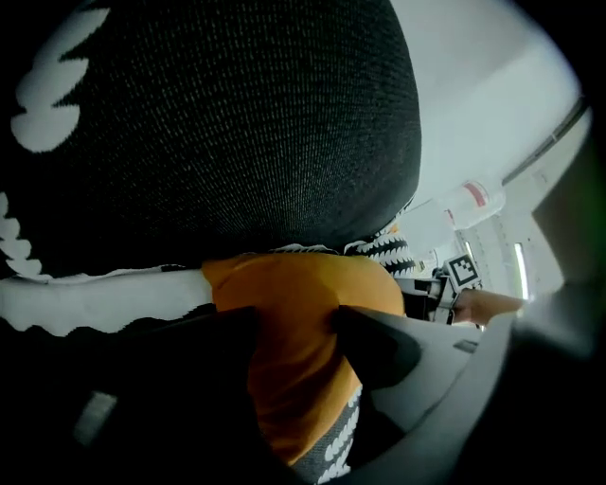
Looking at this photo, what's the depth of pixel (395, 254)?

38.9 cm.

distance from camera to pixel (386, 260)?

38.3 cm.

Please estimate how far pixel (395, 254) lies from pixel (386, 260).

3.9 cm.

